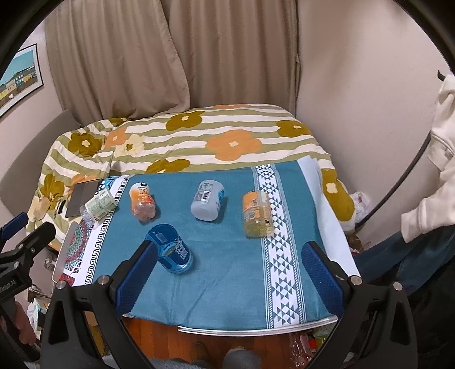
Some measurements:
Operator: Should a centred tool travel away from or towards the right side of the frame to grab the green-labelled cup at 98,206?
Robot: away from
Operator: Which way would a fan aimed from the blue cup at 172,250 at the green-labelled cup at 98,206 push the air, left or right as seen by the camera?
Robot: left
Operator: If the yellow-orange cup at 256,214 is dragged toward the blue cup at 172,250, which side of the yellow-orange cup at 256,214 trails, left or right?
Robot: right
